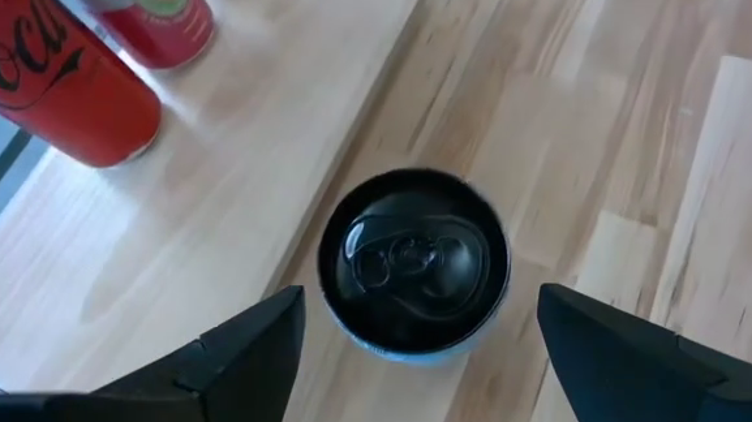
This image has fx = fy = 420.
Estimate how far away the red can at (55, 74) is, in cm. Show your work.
Actual span ≈ 6.2 cm
Endpoints: (24, 126), (85, 26)
Span in the image = sqrt((85 - 24)^2 + (126 - 26)^2) = 117 px
Distance = focal length * actual span / span in the image = 420 * 6.2 / 117 = 22.3 cm
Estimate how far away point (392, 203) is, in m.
0.125
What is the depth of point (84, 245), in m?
0.265
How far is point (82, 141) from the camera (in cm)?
24.4
